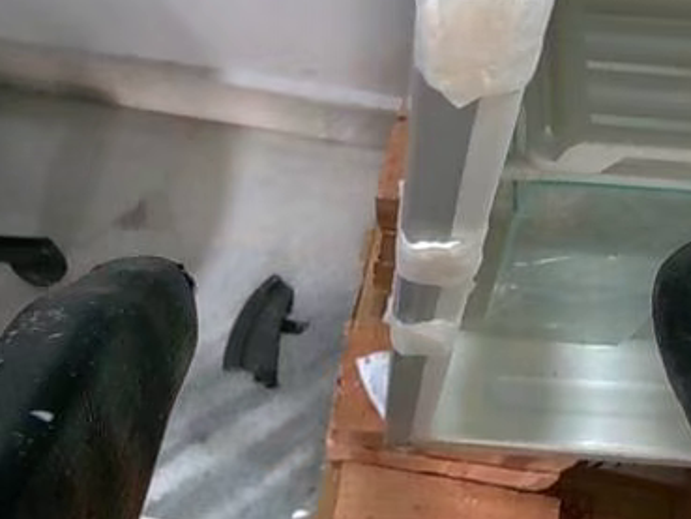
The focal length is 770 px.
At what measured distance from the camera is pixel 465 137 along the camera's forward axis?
8.36 inches

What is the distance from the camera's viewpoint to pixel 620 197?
371 mm

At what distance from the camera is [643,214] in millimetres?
386

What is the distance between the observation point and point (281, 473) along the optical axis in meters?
0.786

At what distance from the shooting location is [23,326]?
0.264 feet

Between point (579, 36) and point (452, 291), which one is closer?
point (452, 291)

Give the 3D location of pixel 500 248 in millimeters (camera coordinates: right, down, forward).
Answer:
(92, -6, 449)

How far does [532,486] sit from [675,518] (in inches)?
6.43

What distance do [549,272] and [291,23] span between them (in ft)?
1.538

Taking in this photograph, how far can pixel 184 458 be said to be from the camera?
0.800m

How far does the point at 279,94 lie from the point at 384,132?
13.2 centimetres

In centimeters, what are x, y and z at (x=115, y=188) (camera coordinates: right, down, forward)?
(-27.7, -8.6, 93.9)

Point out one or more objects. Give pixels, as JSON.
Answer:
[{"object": "glass-covered drawer", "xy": [585, 287]}]

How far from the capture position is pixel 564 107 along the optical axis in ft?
1.192

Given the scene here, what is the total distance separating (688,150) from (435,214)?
0.163 m

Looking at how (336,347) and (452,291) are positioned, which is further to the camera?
(336,347)

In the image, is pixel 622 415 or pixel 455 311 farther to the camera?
pixel 622 415

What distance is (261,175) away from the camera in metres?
0.934
